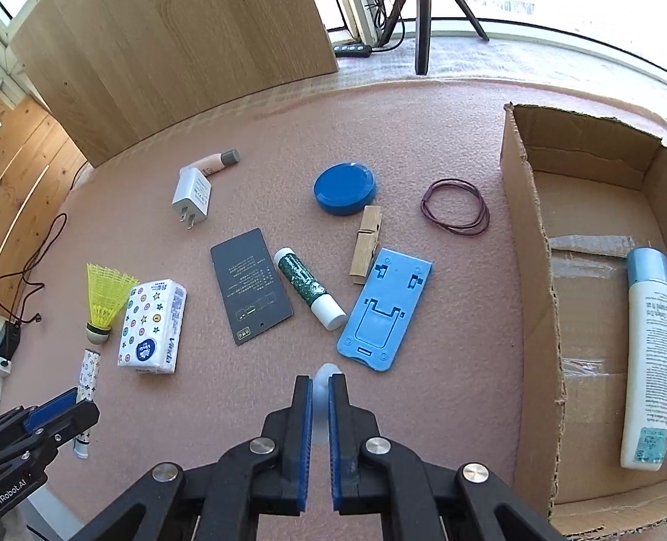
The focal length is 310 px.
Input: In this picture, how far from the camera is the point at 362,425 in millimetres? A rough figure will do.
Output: 81
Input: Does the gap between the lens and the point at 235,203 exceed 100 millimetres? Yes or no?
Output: Yes.
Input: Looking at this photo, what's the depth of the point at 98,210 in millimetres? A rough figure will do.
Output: 403
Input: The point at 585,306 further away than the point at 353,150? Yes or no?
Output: No.
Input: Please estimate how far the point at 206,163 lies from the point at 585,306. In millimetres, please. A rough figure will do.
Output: 369
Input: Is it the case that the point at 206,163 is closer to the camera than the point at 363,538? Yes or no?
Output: No.
